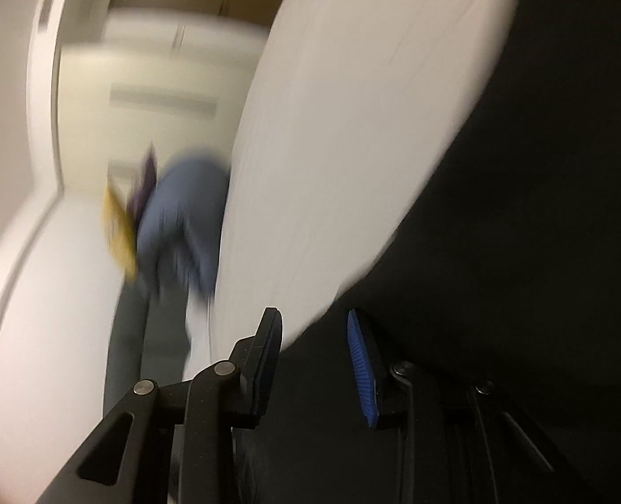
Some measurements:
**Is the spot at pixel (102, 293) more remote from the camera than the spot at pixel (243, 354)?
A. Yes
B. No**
A

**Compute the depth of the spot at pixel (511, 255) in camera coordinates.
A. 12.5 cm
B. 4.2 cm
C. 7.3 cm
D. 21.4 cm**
C

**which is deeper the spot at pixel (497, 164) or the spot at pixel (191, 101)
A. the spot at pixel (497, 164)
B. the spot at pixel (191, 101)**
B

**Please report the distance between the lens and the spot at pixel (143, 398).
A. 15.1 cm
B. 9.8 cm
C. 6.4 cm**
C

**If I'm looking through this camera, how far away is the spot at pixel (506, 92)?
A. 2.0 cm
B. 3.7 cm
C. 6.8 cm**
C

